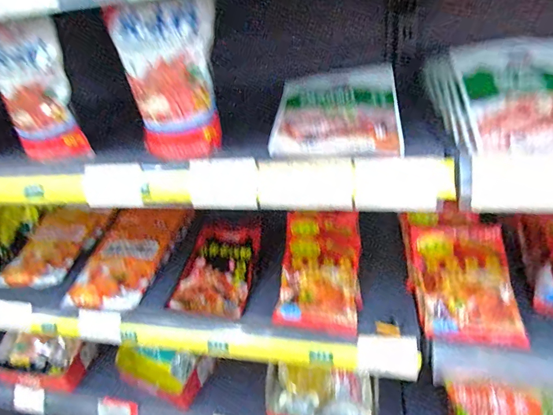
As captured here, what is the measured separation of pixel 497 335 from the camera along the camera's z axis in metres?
0.438

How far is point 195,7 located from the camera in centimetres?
32.4

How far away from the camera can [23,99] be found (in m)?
0.387

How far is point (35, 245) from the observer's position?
64.6cm

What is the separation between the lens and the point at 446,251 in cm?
48.6

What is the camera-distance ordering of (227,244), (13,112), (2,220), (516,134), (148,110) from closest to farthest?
(516,134)
(148,110)
(13,112)
(227,244)
(2,220)

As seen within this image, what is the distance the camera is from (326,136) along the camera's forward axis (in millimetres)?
360

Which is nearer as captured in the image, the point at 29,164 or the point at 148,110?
the point at 148,110

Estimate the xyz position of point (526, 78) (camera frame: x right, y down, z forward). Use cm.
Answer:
(24.7, -12.8, 36.7)

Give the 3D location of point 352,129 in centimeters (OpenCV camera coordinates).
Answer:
(7.4, -7.8, 36.0)

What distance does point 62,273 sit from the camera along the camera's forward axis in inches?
23.71

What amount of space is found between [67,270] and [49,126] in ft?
1.013

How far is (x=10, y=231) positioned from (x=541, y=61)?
0.879m

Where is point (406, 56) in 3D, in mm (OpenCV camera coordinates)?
(155, -182, 435)

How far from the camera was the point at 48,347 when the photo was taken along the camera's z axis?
27.87 inches

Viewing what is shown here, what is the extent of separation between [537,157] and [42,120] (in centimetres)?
49.4

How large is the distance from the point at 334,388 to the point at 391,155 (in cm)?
43.6

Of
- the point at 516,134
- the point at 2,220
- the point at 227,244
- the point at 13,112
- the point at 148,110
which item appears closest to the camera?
the point at 516,134

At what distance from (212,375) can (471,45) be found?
2.124 ft

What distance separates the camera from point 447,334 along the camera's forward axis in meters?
0.452

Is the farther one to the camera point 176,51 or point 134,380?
point 134,380

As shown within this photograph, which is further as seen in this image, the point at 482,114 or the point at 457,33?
the point at 457,33

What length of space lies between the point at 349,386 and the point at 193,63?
1.785 feet
